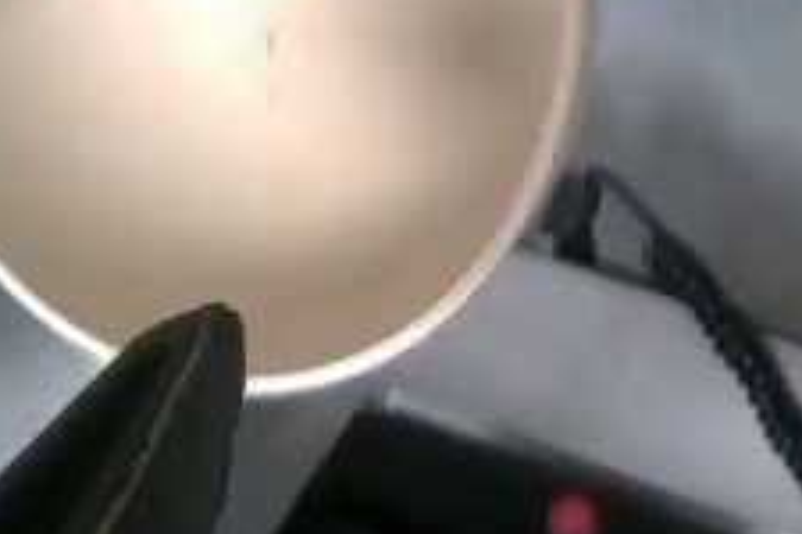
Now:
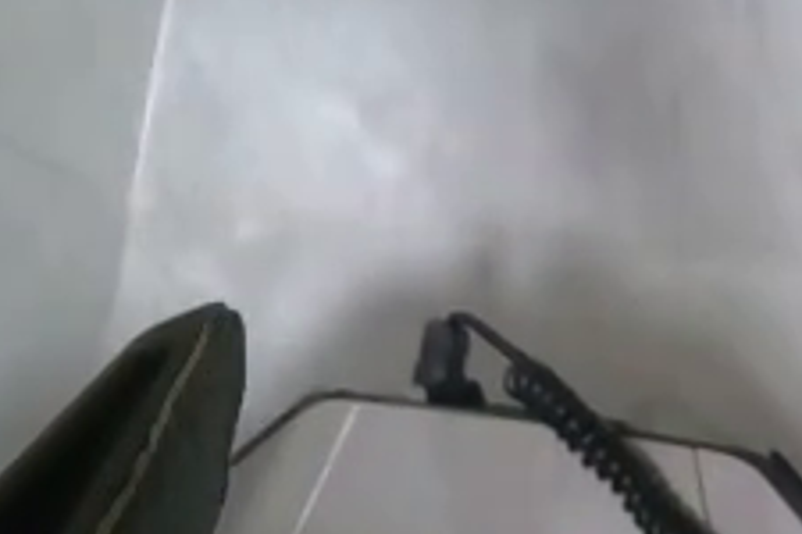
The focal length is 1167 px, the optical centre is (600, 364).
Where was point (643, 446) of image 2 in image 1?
[776, 344]
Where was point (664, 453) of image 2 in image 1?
[795, 355]
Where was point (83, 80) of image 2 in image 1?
out of view
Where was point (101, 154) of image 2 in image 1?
out of view
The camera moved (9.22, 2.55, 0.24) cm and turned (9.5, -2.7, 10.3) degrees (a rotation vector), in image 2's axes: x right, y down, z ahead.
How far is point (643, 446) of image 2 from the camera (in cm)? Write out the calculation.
In image 1: (776, 344)
Lens distortion: small
Corrected for the turn = (776, 344) rotated by (-9.5, 2.7, -10.3) degrees = (845, 501)
Shift in x = 845 - 643 = 202 px
Pixels from centre = 845 - 600 = 245 px
Depth = (focal length · move right - pixels from centre · move ahead) / shift = (1167 · 9.22 - 245 · 0.24) / 202 = (10759.74 - 58.8) / 202 = 10700.94 / 202 = 53.0 cm
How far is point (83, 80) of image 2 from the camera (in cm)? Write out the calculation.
In image 1: out of view, so can't triangulate
Depth ≈ 85.7 cm
